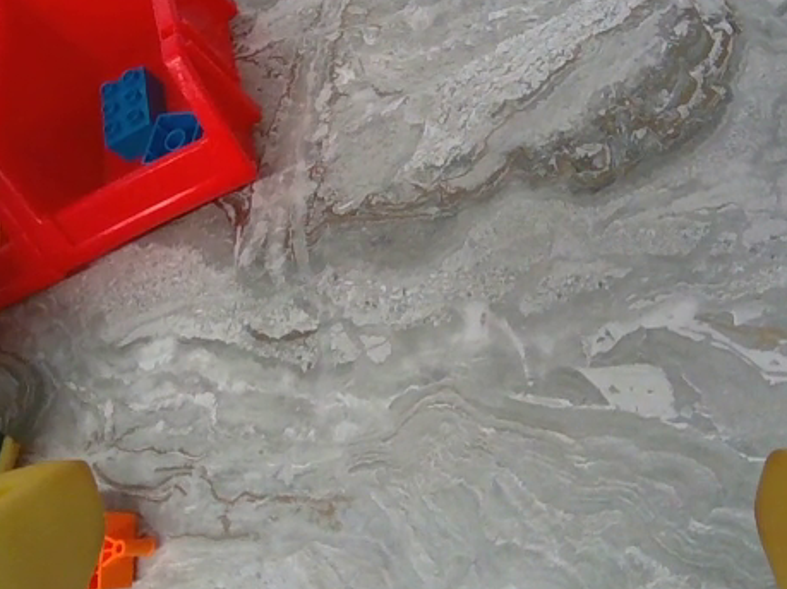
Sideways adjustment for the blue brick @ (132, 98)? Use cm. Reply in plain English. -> Should be 16.8 centimetres to the left.
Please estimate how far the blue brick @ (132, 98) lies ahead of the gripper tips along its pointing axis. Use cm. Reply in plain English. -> 31.5 centimetres or so.
